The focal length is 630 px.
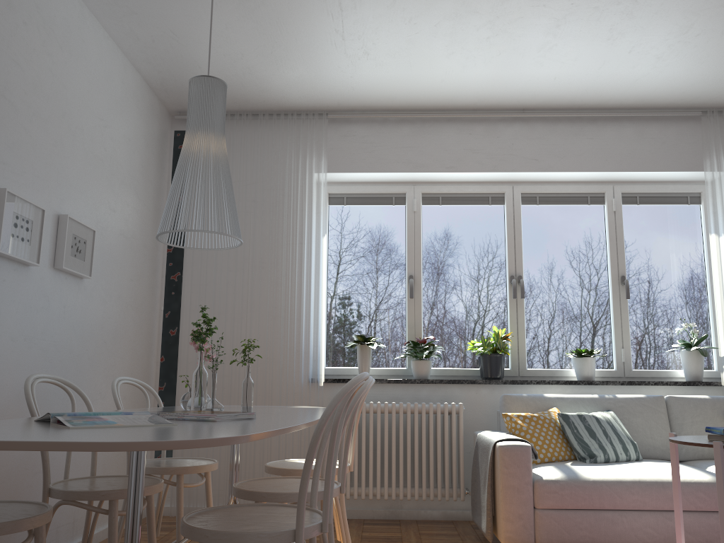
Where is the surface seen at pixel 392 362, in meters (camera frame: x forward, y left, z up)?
(4.66, -0.22, -0.59)

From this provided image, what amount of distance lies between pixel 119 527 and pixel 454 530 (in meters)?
2.05

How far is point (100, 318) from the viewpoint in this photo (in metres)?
3.58

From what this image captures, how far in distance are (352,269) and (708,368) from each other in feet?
8.90

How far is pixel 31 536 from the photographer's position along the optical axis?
1.84 metres

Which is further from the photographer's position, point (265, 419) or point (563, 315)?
point (563, 315)

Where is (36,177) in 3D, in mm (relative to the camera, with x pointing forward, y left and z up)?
(2923, 1518, 491)

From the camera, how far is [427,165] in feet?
15.2

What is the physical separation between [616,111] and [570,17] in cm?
139

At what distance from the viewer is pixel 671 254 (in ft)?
15.5

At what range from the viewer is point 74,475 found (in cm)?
329

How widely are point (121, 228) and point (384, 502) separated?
2.48 metres

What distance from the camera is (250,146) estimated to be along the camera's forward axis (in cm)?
462

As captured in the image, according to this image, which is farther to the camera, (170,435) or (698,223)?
(698,223)

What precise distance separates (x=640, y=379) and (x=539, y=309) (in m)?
0.87

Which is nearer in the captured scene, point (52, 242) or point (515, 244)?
point (52, 242)

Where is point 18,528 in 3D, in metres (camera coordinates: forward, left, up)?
(1.68, 0.92, -0.66)

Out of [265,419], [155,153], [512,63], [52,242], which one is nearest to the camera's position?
[265,419]

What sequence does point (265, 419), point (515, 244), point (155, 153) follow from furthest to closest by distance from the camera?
point (515, 244), point (155, 153), point (265, 419)

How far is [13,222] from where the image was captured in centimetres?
267

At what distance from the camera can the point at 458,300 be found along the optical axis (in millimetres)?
4723

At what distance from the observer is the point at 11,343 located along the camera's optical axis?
2732mm

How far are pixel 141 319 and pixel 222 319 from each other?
54 centimetres
